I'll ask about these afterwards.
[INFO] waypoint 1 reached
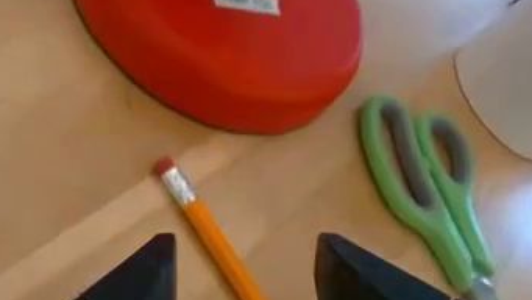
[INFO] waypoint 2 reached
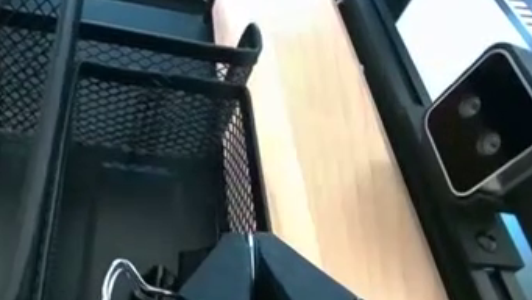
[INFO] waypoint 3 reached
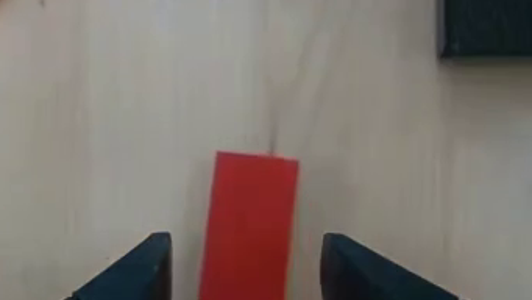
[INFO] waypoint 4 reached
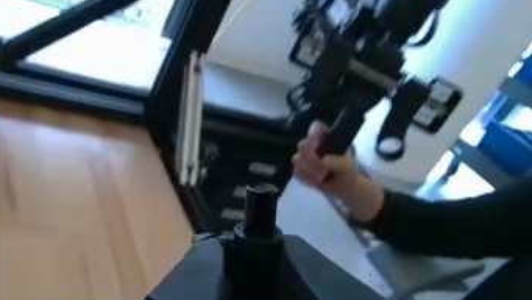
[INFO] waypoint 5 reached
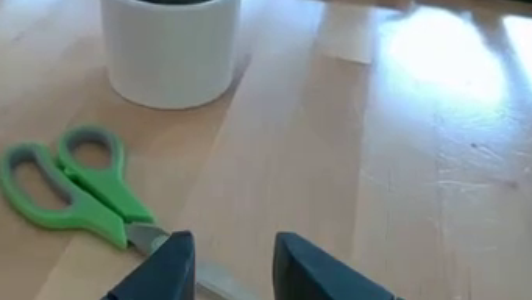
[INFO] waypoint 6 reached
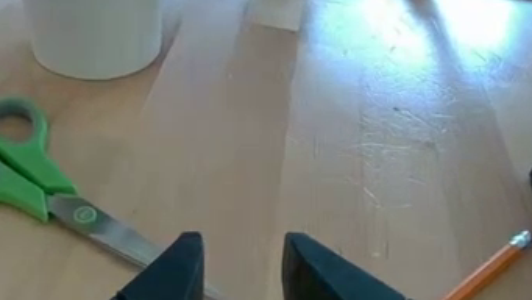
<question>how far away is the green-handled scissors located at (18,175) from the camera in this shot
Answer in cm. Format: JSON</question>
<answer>{"value_cm": 24.6}</answer>
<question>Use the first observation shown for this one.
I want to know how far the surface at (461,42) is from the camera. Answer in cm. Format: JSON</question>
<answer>{"value_cm": 37.8}</answer>
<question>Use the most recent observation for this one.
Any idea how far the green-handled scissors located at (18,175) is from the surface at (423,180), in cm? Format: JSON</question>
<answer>{"value_cm": 23.2}</answer>
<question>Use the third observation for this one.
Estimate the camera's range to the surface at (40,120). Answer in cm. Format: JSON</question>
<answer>{"value_cm": 13.0}</answer>
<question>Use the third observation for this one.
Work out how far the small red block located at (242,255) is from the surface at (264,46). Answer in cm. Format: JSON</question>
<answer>{"value_cm": 5.5}</answer>
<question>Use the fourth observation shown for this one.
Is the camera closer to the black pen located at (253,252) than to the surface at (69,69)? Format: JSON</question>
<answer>{"value": true}</answer>
